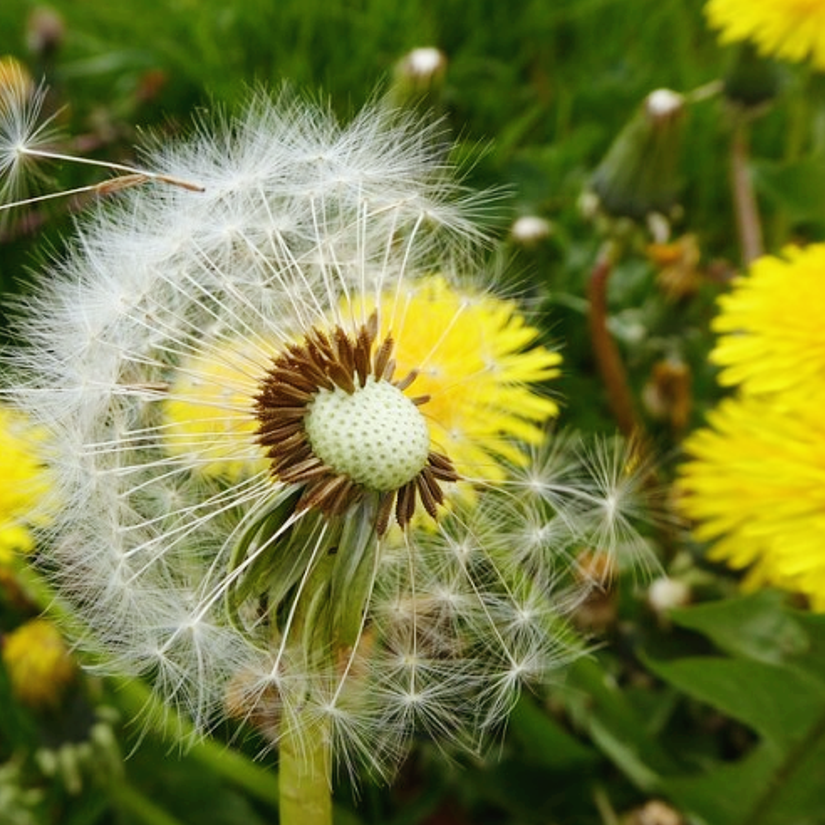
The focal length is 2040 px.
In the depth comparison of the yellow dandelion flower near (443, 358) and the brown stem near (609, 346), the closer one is the yellow dandelion flower.
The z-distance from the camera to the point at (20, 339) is 7 inches.
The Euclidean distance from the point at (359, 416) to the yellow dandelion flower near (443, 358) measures 1 inch.
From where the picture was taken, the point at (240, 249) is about 7 inches away.
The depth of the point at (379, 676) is 7 inches.
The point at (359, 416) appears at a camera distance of 6 inches.
